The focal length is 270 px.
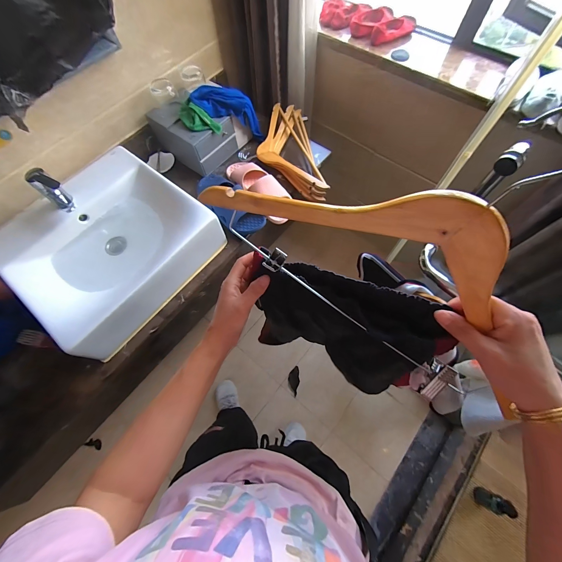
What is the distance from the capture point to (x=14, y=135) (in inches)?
26.01

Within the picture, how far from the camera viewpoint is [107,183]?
0.79 meters

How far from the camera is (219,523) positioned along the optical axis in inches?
8.54

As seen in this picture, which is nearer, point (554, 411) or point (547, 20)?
point (554, 411)

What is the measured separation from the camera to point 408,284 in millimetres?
654

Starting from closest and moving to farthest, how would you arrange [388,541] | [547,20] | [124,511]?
1. [124,511]
2. [547,20]
3. [388,541]

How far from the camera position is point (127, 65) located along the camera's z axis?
2.531 feet

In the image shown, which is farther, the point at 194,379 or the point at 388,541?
the point at 388,541

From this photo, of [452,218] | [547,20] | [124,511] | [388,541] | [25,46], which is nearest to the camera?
[452,218]

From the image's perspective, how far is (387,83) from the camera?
0.86 m

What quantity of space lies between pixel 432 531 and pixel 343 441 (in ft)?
1.47

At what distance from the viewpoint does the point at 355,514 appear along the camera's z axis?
39.7 centimetres

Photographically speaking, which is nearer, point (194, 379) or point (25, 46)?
point (194, 379)

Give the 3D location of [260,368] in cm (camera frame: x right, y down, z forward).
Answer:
(-9.7, 42.1, 128.7)

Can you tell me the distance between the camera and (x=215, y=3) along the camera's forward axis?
876 millimetres

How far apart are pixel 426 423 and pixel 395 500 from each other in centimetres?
33.9

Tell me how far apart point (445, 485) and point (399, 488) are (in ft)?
0.66

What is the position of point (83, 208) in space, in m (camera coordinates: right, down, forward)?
(-0.554, -0.203, 0.751)

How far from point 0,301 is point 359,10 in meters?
1.38

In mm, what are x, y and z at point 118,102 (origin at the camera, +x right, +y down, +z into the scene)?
(-490, -540, 809)

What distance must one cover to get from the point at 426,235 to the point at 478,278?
0.191 ft

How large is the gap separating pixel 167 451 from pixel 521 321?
38.7cm

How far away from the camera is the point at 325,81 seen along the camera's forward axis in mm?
980
